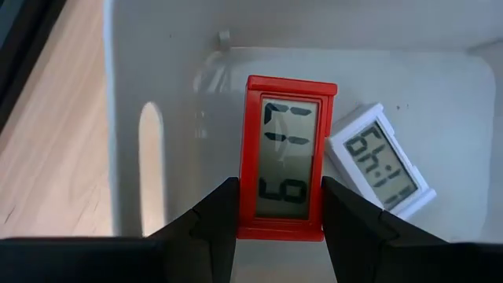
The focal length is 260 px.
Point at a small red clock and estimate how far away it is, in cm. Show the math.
Position in the image: (288, 157)
Endpoints: (277, 239), (292, 79)
Span in pixels = sqrt((292 - 277)**2 + (239 - 79)**2) = 161 px
Physical span ~ 6.0 cm
Distance from the camera = focal length * physical span / span in pixels = 260 * 6.0 / 161 = 9.7 cm
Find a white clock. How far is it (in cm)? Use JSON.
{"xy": [380, 170], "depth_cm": 14.3}
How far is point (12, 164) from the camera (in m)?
0.131
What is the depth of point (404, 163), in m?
0.143
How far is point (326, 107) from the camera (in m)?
0.098
